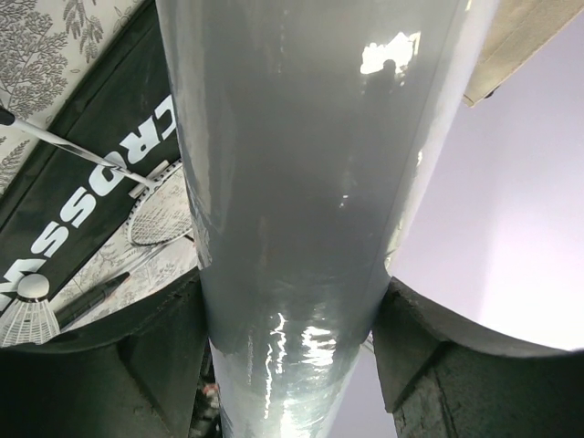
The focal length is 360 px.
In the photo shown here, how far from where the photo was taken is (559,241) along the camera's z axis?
60.3 cm

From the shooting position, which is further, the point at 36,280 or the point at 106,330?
the point at 36,280

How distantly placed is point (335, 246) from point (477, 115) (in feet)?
1.85

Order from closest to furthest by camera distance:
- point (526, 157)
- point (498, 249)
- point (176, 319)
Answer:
point (176, 319), point (526, 157), point (498, 249)

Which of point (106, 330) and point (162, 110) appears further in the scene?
point (162, 110)

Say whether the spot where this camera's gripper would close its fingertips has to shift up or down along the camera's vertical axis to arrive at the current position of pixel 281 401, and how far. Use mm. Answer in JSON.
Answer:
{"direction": "down", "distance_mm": 46}

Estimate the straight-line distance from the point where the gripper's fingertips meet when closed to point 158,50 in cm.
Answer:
24.4

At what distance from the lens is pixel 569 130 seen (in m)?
0.49

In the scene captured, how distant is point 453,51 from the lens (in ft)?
0.20

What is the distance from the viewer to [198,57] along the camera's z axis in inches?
2.48

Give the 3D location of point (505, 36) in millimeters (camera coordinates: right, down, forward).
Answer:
(168, -148, 280)

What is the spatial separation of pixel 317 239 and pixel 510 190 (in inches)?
24.52

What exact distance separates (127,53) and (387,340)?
278 mm

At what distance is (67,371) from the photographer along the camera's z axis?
5.2 centimetres

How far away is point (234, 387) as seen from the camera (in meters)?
0.13

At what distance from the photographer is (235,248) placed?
0.09 metres

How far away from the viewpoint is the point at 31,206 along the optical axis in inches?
11.64

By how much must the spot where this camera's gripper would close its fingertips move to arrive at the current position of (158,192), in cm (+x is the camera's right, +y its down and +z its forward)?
(-18.8, -6.2, 35.0)

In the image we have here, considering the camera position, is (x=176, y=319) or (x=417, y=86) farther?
(x=176, y=319)

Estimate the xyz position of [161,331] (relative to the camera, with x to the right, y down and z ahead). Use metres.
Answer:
(-0.033, 0.027, 0.088)

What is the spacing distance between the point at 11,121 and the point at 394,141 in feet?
0.82

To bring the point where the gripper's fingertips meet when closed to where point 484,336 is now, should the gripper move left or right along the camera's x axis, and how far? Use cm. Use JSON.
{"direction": "right", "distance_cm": 4.3}

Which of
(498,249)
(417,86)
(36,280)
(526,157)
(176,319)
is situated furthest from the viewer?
(498,249)

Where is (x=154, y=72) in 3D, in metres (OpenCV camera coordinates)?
(-0.121, -0.131, 0.308)

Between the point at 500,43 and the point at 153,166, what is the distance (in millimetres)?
370

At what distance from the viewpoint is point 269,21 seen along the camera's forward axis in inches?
2.16

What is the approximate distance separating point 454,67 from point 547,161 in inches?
23.09
